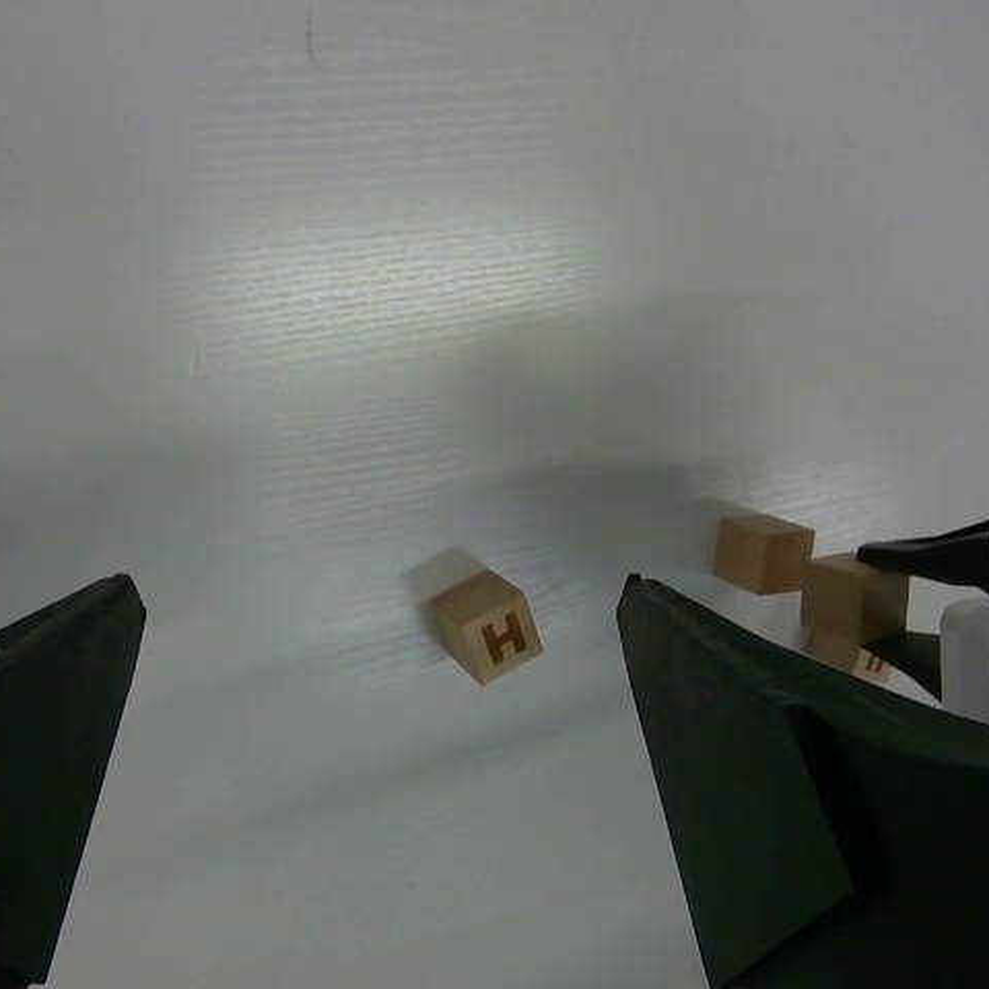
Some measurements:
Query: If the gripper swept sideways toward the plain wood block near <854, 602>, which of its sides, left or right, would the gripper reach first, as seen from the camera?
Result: Left
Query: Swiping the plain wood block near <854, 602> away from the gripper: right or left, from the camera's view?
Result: Right
